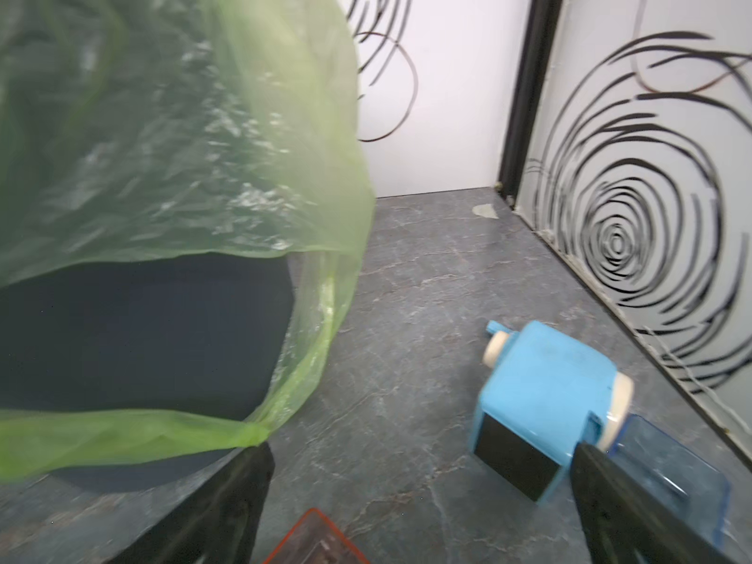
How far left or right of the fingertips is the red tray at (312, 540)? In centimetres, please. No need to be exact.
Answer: Maybe 6 centimetres left.
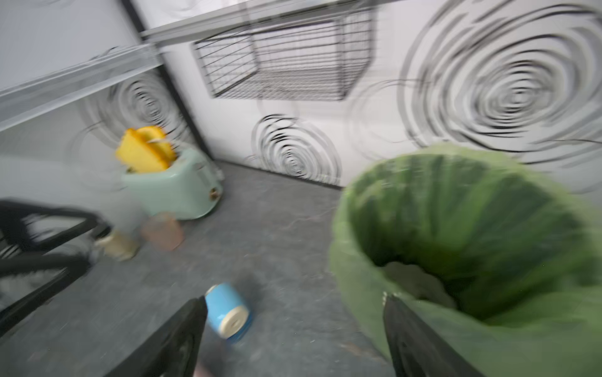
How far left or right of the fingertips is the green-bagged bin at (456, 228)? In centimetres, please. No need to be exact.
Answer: Maybe 22 centimetres right.
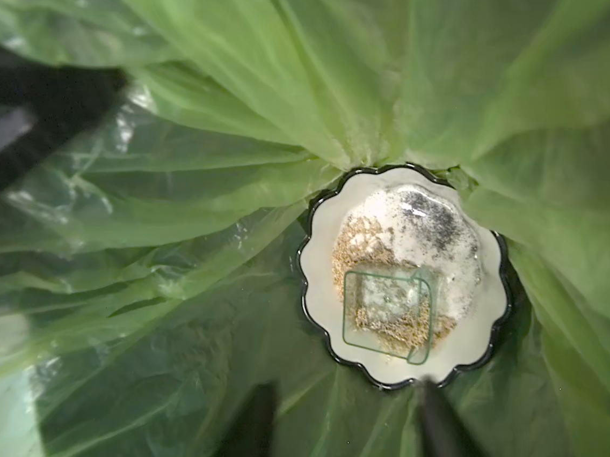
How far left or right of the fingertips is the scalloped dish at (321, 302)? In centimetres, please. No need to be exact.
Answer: Maybe 2 centimetres left.
